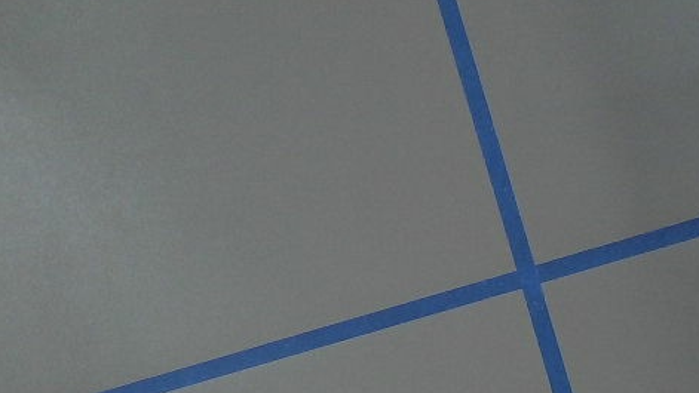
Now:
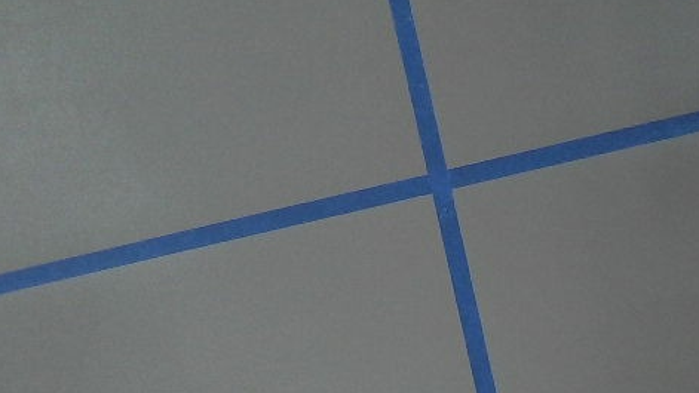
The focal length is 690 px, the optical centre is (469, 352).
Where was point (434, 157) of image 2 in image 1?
[521, 255]
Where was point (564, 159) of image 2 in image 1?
[646, 248]
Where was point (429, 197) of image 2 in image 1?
[518, 293]
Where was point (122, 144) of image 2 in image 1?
[226, 261]
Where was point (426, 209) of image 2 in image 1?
[515, 305]
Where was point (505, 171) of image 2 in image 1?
[590, 263]
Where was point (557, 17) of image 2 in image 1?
[629, 118]
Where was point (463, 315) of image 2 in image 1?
out of view
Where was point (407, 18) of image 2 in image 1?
[489, 129]
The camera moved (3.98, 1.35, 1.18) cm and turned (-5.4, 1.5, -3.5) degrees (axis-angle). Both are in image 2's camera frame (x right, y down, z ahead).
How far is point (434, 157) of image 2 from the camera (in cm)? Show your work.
Same point in image 1: (521, 255)
Lens distortion: small
Corrected for the turn = (521, 255) rotated by (5.4, -1.5, 3.5) degrees = (512, 191)
Shift in x = 512 − 434 = 78 px
Pixels from centre = 512 − 469 = 43 px
Depth = (focal length × move right − pixels from centre × move ahead) / shift = (690 × 3.98 − 43 × 1.18) / 78 = (2746.2 − 50.74) / 78 = 2695.46 / 78 = 34.6 cm
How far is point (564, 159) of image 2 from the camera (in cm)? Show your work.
Same point in image 1: (646, 248)
Lens distortion: small
Corrected for the turn = (646, 248) rotated by (5.4, -1.5, 3.5) degrees = (638, 192)
Shift in x = 638 − 564 = 74 px
Pixels from centre = 638 − 469 = 169 px
Depth = (focal length × move right − pixels from centre × move ahead) / shift = (690 × 3.98 − 169 × 1.18) / 74 = (2746.2 − 199.42) / 74 = 2546.78 / 74 = 34.4 cm
